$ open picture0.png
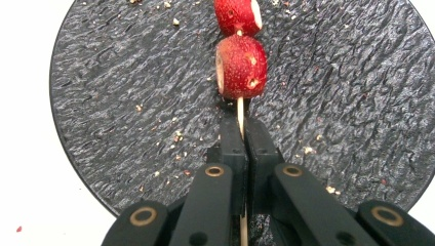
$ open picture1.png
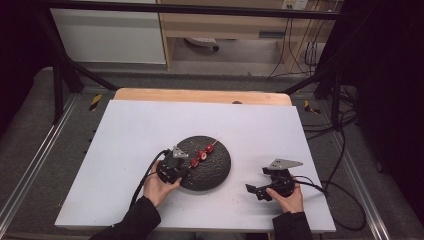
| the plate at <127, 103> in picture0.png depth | 11.5 cm |
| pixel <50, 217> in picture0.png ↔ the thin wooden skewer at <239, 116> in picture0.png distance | 10.5 cm |
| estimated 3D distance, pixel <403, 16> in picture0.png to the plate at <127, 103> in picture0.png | 17.0 cm |
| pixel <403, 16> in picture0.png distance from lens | 13.4 cm |
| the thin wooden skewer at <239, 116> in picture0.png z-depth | 9.8 cm |
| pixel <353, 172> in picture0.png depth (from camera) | 10.7 cm |
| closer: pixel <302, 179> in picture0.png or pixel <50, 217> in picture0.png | pixel <302, 179> in picture0.png |
